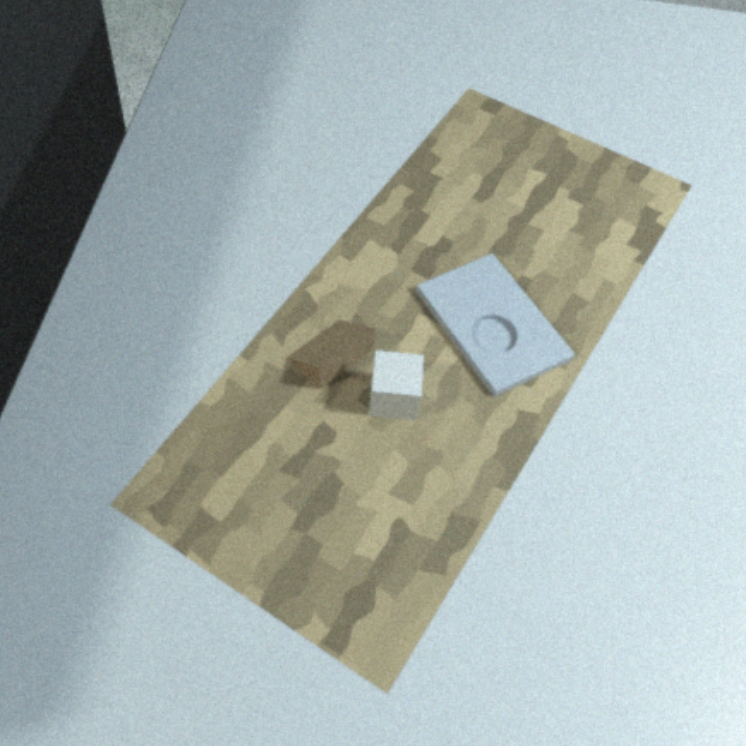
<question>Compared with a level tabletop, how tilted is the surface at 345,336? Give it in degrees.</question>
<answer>37</answer>
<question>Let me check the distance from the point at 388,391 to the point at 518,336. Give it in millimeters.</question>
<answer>132</answer>
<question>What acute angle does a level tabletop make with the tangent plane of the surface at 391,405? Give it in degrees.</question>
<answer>90</answer>
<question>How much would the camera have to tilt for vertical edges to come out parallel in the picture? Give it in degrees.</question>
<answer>57</answer>
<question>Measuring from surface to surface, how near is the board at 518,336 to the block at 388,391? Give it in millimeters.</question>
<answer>44</answer>
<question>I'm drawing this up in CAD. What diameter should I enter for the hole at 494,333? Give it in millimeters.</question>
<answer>38</answer>
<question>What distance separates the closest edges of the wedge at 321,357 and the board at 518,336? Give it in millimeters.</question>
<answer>62</answer>
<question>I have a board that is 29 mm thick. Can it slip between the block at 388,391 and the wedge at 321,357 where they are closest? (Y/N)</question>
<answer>N</answer>
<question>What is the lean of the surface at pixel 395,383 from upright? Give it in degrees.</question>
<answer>89</answer>
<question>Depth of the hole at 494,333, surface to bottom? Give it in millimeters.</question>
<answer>6</answer>
